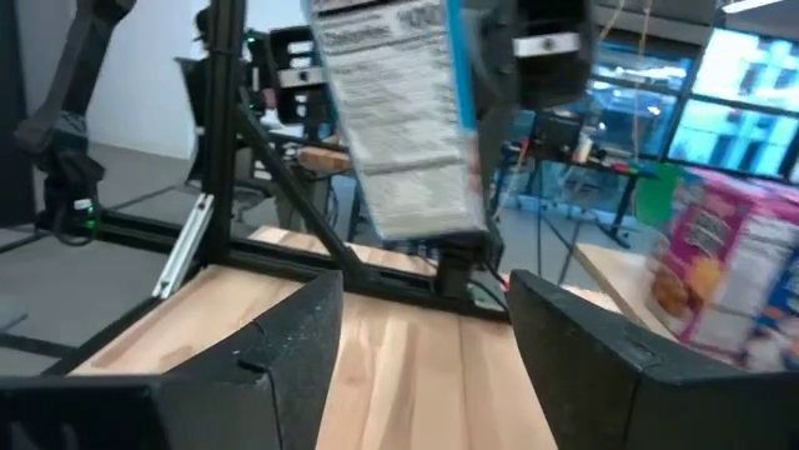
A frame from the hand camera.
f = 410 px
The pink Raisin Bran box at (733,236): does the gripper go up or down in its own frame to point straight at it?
down

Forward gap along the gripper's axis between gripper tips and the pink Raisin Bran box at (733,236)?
0.173 meters

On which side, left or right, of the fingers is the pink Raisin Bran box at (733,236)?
right

